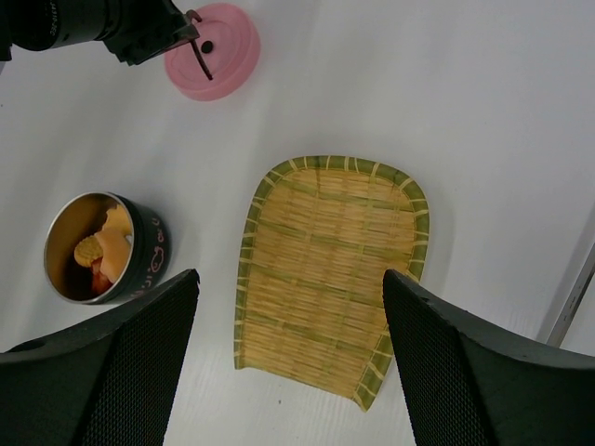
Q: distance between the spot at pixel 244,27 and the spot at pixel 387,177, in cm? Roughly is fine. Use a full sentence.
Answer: The straight-line distance between the spot at pixel 244,27 and the spot at pixel 387,177 is 26 cm.
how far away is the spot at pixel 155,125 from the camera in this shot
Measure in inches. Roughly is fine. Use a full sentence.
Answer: Along the camera's viewing axis, the spot at pixel 155,125 is 18 in out.
